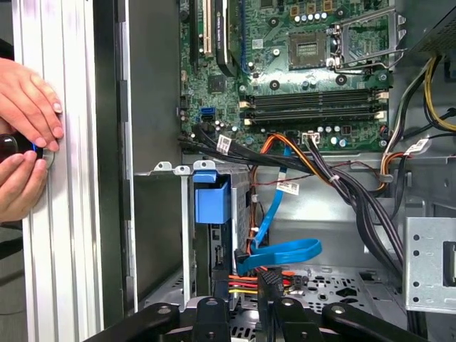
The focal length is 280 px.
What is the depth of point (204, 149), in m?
0.306
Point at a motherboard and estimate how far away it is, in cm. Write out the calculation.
Pixel: (258, 78)
Edge pixels: (180, 76), (391, 76)
Span in pixels = 391 − 180 = 211 px
Actual span ≈ 24.8 cm
Distance = focal length × actual span / span in pixels = 280 × 24.8 / 211 = 32.9 cm
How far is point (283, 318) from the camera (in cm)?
10.3
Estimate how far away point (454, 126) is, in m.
0.264
